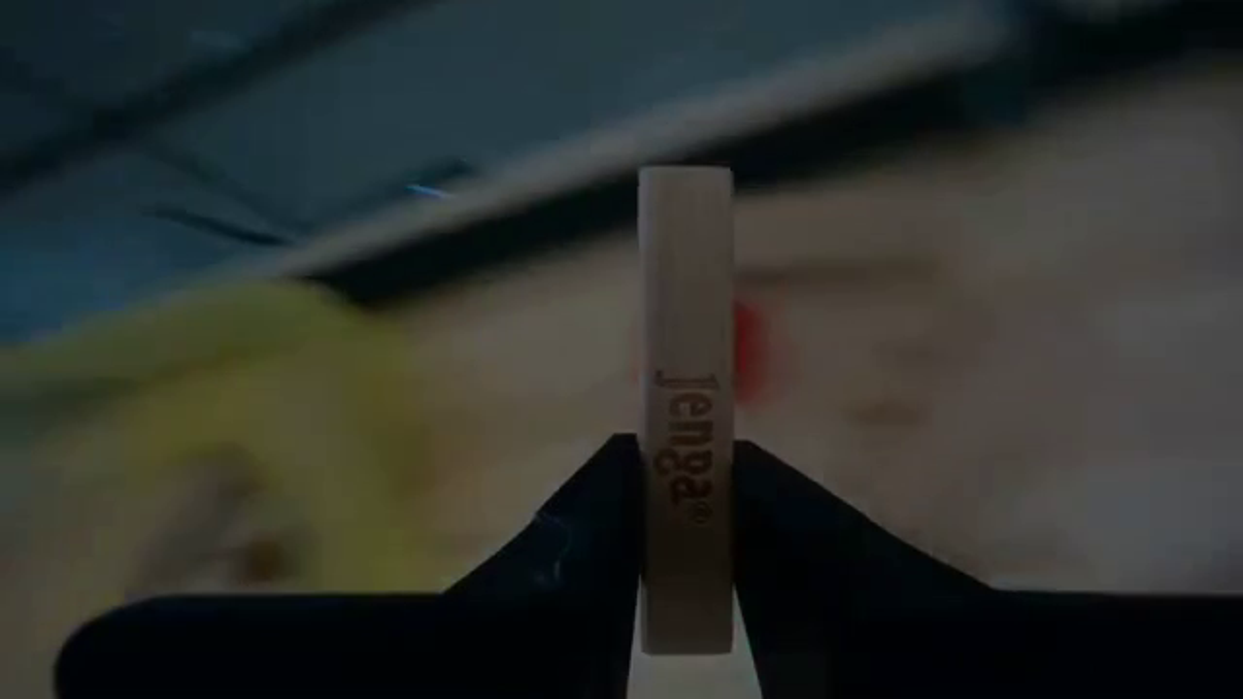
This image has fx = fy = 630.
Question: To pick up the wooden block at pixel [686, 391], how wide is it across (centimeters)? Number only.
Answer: 1.3

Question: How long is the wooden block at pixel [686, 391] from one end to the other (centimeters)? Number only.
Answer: 7.6

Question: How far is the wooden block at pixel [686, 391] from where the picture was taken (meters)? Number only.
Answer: 0.096

